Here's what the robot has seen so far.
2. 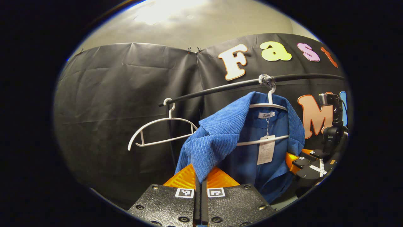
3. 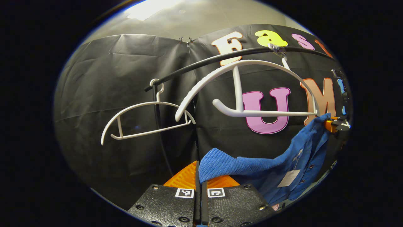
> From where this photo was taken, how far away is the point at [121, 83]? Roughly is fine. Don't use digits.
Thirty-five centimetres
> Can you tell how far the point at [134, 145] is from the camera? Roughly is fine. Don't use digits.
Thirty-six centimetres
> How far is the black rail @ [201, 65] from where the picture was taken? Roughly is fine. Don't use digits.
Twenty-one centimetres
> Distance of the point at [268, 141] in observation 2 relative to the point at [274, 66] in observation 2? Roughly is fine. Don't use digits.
Sixty centimetres
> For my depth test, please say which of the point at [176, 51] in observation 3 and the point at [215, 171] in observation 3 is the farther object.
The point at [176, 51] in observation 3
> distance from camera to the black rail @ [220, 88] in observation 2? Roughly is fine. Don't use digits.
Twenty-seven centimetres
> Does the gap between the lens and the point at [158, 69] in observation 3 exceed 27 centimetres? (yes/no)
Yes
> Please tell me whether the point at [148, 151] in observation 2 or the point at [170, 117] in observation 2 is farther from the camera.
The point at [148, 151] in observation 2
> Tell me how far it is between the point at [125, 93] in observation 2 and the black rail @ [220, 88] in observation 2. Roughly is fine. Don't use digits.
Fifty centimetres
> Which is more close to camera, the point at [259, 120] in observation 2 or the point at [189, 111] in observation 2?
The point at [259, 120] in observation 2
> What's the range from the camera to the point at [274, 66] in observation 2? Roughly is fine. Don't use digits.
Forty-six centimetres
